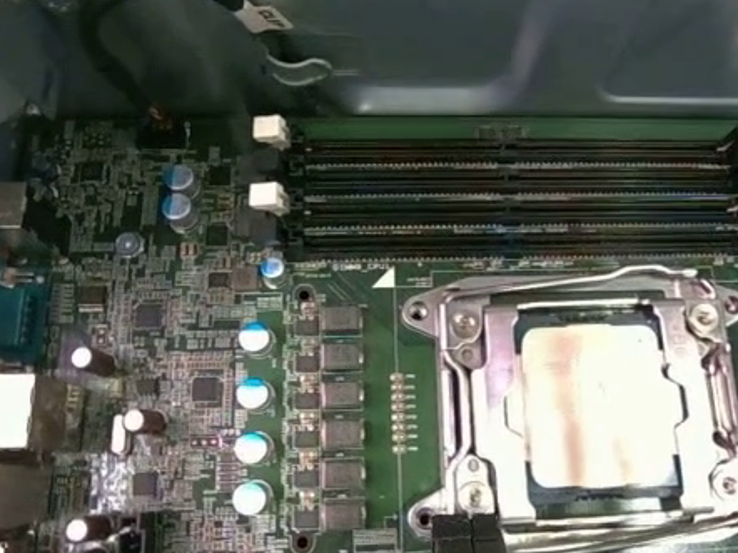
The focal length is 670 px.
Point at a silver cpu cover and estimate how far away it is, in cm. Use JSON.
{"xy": [588, 385], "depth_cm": 17.9}
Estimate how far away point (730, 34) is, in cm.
17.7
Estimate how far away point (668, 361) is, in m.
0.184
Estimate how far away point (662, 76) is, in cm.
19.5
